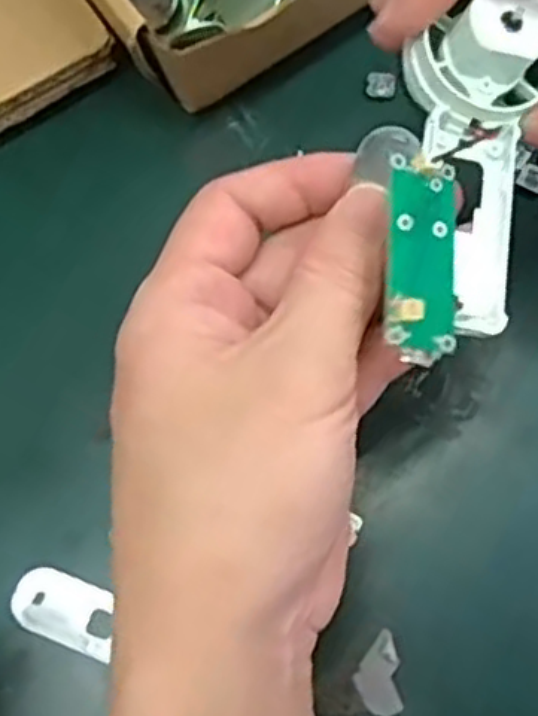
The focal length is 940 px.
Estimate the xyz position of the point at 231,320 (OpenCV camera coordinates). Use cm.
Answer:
(-0.9, -1.0, 23.5)

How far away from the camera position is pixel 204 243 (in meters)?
0.241

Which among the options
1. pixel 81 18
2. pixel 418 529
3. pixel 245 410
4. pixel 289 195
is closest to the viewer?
pixel 245 410

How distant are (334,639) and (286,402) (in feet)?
0.356

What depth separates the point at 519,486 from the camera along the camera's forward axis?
0.975 feet

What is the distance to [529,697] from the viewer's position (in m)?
0.281

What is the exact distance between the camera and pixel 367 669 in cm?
28.5

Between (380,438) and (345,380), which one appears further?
(380,438)

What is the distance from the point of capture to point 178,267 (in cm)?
23.8

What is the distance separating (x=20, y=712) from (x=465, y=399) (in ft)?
0.542

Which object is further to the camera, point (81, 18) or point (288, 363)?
point (81, 18)

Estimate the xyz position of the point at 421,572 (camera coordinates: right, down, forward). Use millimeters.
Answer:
(47, 66, 292)

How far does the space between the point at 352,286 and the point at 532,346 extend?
0.106 m

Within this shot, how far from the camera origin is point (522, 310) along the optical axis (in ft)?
1.017

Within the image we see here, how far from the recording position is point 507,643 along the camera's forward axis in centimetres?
28.5

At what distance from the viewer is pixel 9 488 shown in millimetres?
304

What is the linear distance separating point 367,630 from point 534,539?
0.059 meters

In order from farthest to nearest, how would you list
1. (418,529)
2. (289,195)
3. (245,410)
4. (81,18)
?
(81,18), (418,529), (289,195), (245,410)

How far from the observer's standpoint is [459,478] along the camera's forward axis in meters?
0.298

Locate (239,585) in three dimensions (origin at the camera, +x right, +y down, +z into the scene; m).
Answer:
(-0.006, 0.048, 0.206)

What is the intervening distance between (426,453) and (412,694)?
72mm

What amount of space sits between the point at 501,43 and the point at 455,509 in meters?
0.145
